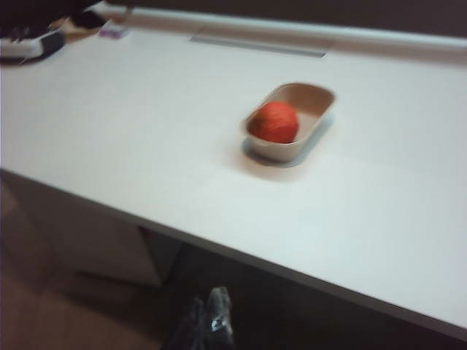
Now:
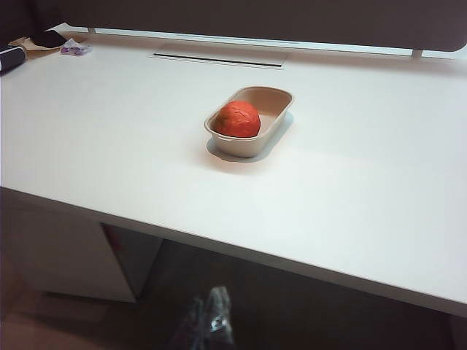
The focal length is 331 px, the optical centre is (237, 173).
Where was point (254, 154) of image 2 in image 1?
[289, 159]
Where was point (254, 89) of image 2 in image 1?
[295, 85]
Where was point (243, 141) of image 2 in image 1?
[279, 147]
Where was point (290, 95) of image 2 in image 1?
[333, 95]
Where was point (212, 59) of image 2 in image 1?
[251, 46]
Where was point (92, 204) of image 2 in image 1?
[124, 205]
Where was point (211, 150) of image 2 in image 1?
[246, 152]
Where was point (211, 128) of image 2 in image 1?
[247, 130]
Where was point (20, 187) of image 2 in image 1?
[57, 182]
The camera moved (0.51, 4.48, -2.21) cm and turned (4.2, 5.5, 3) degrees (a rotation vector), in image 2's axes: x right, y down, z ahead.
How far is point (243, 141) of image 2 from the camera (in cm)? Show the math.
Same point in image 1: (279, 147)
Lens distortion: small
With the camera's turn undone = (279, 147) rotated by (-4.2, -5.5, -3) degrees = (246, 170)
Disparity in y = 170 − 141 = 29 px
Pixels from centre = 170 − 173 = -3 px
Depth = (focal length × move down − pixels from centre × move ahead) ÷ disparity = (331 × 4.48 − (-3) × (-2.21)) ÷ 29 = (1482.88 − 6.63) ÷ 29 = 1476.25 ÷ 29 = 50.9 cm
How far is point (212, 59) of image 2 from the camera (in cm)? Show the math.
Same point in image 1: (251, 46)
Lens distortion: small
With the camera's turn undone = (251, 46) rotated by (-4.2, -5.5, -3) degrees = (213, 73)
Disparity in y = 73 − 59 = 14 px
Pixels from centre = 73 − 173 = -100 px
Depth = (focal length × move down − pixels from centre × move ahead) ÷ disparity = (331 × 4.48 − (-100) × (-2.21)) ÷ 14 = (1482.88 − 221) ÷ 14 = 1261.88 ÷ 14 = 90.1 cm
